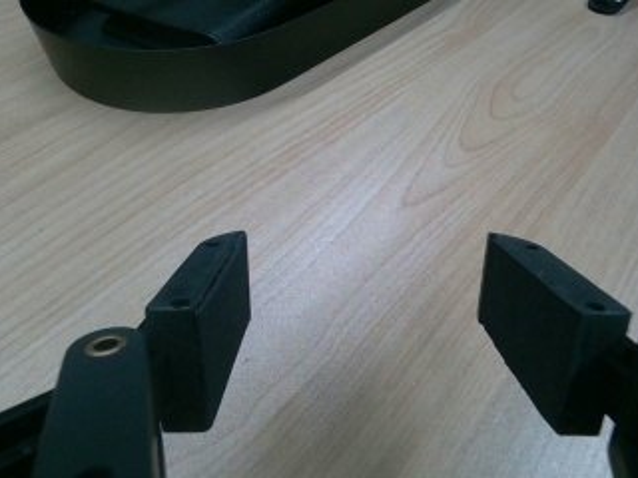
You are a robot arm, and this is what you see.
How far into the scene is the point at <469, 419>, counting from the camera? Answer in a sentence. It's about 12.2 cm away.
Check which of the point at <202, 335> and the point at <130, 259> is farther from the camera. Tell me briefly. The point at <130, 259>, I'd say.
How long would a straight line from the point at <130, 259> to the point at <202, 335> be? Tell me briefly. 9.6 cm or so.
Which has the lower depth value, the point at <244, 184> or the point at <62, 333>? Tell me briefly. The point at <62, 333>, by the look of it.
If you measured straight from the point at <469, 419> to the point at <244, 184> with a ruler, what would you get? Tell me briefly. Close to 11.8 cm.
